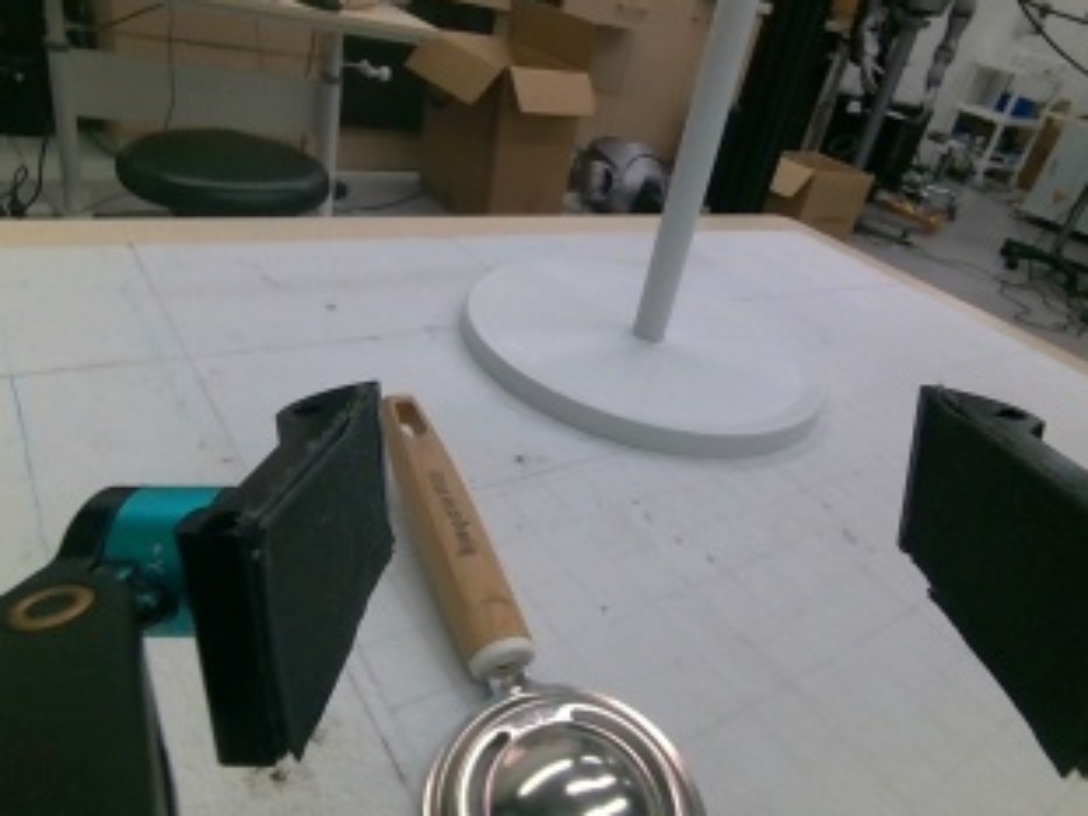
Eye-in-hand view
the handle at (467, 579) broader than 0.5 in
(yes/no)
Yes.
